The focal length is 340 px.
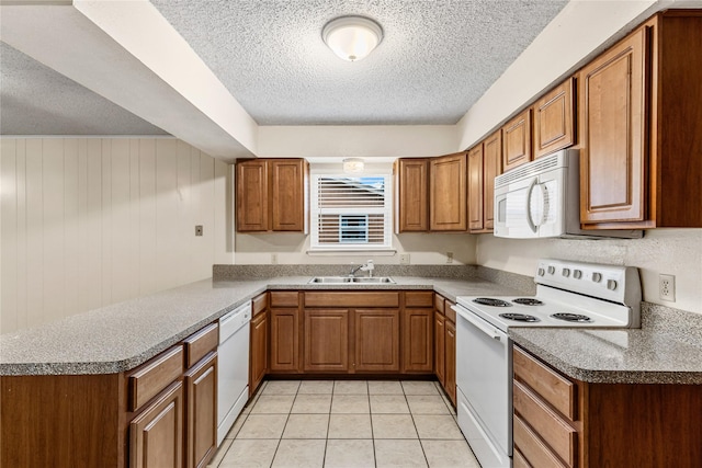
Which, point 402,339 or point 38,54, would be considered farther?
point 402,339

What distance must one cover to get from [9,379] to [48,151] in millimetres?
3367

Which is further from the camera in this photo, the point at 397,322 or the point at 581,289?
the point at 397,322

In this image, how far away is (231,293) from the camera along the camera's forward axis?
2594 mm

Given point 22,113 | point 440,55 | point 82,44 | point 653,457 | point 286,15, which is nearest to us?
point 653,457

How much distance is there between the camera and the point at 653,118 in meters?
1.19

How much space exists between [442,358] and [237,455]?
1.62m

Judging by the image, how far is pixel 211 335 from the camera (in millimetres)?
1894

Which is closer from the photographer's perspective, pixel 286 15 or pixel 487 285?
pixel 286 15

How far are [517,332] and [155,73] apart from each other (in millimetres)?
2074

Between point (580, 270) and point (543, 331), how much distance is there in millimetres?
609

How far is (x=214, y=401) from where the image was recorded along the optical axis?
1929mm

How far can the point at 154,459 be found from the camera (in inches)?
52.8

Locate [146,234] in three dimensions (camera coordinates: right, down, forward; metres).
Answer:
(-2.13, 0.00, 3.56)

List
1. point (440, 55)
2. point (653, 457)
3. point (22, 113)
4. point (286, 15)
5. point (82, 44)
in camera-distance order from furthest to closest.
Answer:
point (22, 113) → point (440, 55) → point (286, 15) → point (82, 44) → point (653, 457)

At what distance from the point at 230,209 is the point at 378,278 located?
1.70 meters

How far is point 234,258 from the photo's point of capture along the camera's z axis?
359 centimetres

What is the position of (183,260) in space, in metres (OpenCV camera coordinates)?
(-1.75, 0.27, 3.57)

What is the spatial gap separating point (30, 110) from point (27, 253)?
1506 millimetres

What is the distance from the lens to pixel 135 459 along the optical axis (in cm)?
123

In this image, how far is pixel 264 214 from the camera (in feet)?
10.9

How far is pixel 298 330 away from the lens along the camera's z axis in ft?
9.90

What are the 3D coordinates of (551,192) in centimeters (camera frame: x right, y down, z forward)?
(97, -20, 165)
